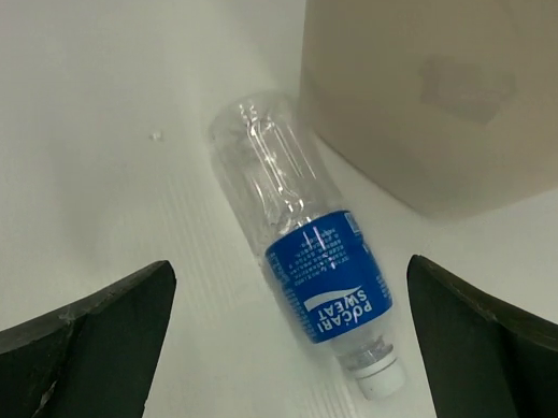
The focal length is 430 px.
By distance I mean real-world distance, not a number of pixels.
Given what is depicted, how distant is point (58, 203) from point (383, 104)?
240mm

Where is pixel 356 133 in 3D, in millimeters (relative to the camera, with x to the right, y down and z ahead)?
(54, -52, 291)

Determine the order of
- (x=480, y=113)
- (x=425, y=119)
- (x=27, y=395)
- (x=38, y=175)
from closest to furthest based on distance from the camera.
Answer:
(x=27, y=395), (x=480, y=113), (x=425, y=119), (x=38, y=175)

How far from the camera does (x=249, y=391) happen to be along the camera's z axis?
0.291 metres

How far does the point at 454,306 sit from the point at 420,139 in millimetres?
156

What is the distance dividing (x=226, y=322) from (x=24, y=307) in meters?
0.138

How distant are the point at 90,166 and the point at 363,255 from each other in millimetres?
212

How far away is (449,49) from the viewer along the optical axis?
16.9 cm

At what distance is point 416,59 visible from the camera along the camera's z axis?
0.188 m

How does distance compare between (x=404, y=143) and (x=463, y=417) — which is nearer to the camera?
(x=463, y=417)

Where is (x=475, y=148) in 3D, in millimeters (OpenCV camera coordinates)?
(102, -31, 213)

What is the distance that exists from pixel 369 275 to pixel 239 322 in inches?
4.02

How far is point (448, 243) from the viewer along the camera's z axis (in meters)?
0.327

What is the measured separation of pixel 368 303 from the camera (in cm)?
25.2

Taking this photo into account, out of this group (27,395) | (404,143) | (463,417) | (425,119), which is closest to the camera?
(27,395)

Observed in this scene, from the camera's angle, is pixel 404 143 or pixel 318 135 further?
pixel 318 135

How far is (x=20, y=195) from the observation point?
0.318 meters

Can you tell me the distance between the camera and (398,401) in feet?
0.962

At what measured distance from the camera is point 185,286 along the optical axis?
30.7cm

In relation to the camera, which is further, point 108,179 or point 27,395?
point 108,179

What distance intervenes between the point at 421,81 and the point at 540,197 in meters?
0.217

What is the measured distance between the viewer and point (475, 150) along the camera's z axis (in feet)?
0.706

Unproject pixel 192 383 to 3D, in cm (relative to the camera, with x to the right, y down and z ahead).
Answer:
(-5.8, 11.8, 29.1)
